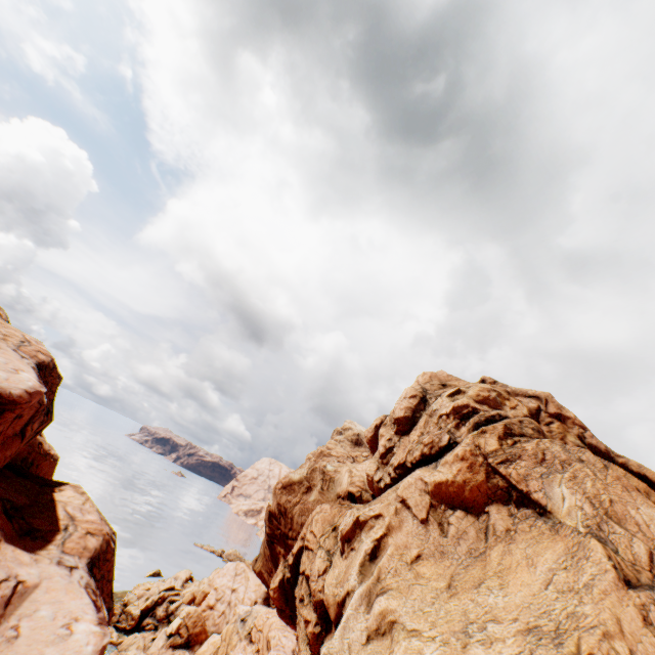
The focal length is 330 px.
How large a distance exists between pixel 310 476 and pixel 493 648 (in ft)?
78.8

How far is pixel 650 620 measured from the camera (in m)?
13.5

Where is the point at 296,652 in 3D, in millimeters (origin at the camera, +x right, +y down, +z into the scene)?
(-2279, 23719, 23906)

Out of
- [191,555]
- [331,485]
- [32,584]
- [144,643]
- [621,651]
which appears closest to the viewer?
[621,651]

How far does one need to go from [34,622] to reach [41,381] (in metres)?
14.7

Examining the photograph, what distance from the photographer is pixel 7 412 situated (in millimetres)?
20359

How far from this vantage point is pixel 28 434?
79.9ft

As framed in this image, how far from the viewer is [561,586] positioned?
1462cm

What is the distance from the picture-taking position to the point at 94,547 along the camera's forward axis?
832 inches

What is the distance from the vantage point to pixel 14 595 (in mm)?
15586

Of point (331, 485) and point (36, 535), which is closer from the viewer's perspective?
point (36, 535)

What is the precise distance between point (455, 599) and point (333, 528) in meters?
9.48

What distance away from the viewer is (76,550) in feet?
66.0

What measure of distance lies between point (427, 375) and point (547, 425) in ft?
34.0

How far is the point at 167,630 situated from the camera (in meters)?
36.5

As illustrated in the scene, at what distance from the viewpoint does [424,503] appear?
63.7 ft

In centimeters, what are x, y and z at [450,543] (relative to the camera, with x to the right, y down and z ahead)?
(670, 1176, 1780)

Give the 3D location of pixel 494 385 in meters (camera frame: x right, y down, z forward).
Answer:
(15.15, 5.24, 29.66)

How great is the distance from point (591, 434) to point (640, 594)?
15.8 m

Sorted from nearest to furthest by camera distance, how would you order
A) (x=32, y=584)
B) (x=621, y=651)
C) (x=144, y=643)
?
(x=621, y=651) < (x=32, y=584) < (x=144, y=643)

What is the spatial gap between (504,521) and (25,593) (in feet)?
82.0

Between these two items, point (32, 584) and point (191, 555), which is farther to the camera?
point (191, 555)
